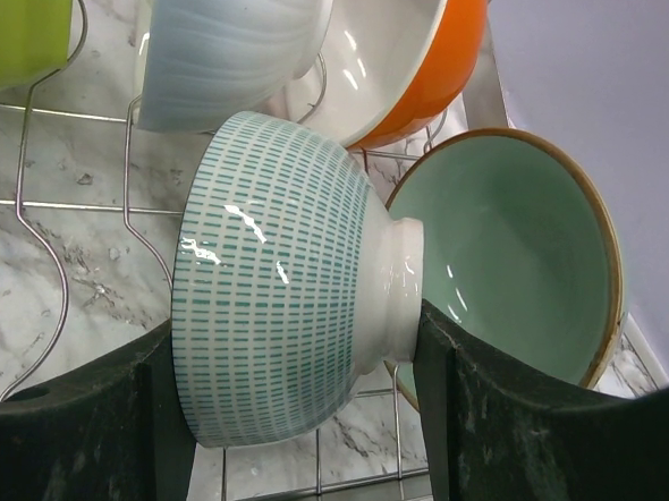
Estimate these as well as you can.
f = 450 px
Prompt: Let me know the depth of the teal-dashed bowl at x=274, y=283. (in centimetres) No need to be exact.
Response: 10

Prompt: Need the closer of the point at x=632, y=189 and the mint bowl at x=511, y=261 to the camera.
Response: mint bowl at x=511, y=261

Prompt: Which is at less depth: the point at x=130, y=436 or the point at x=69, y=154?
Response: point at x=130, y=436

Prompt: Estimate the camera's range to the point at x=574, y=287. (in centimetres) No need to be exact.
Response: 15

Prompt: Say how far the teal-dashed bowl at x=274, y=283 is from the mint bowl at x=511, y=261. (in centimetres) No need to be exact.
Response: 13

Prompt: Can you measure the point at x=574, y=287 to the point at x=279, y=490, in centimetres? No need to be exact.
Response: 17

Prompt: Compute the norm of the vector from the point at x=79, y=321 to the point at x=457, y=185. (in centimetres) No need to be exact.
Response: 18

